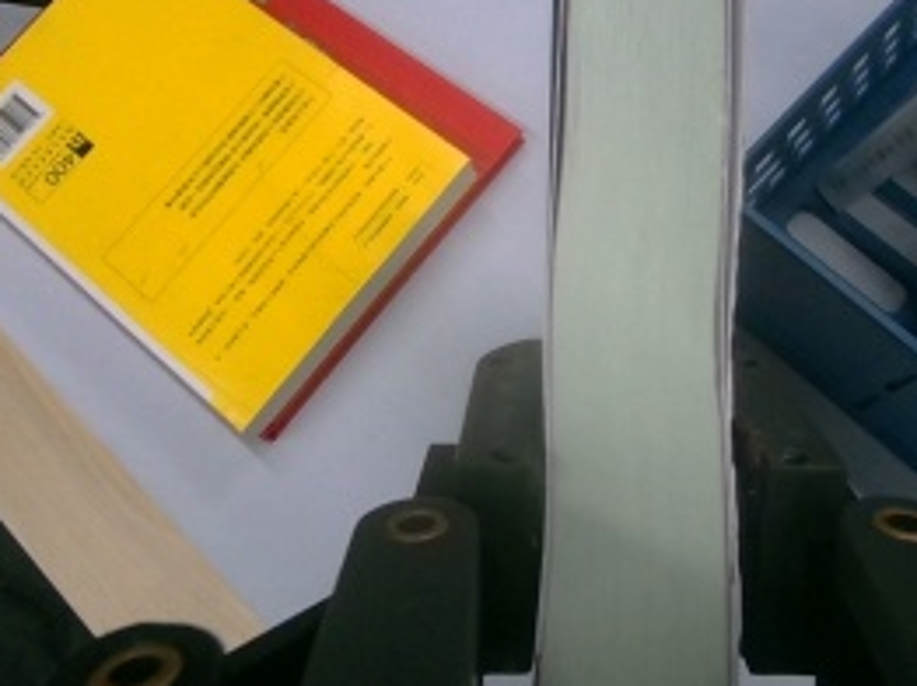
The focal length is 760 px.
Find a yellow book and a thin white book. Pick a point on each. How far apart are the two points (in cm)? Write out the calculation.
Yellow book: pixel (204, 166), depth ≈ 33.1 cm
Thin white book: pixel (635, 673), depth ≈ 6.7 cm
Difference across the image ≈ 19.1 cm
Depth difference = 33.1 - 6.7 = 26.4 cm
Distance = √(difference across the image² + depth difference²) = √(19.1² + 26.4²) = 32.6 cm
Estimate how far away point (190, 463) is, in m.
0.33
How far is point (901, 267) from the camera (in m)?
0.31
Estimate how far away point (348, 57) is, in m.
0.36
